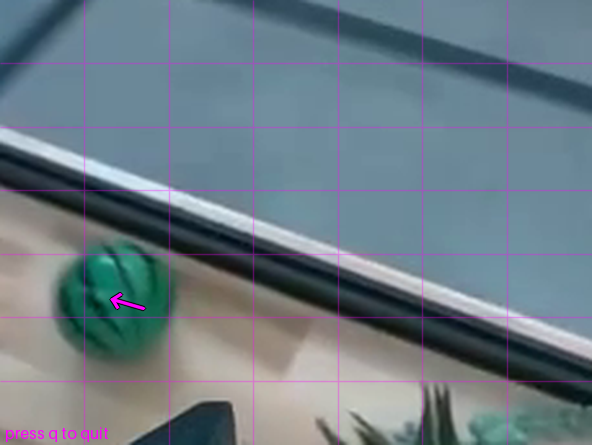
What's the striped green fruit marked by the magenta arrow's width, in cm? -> 5.8 centimetres
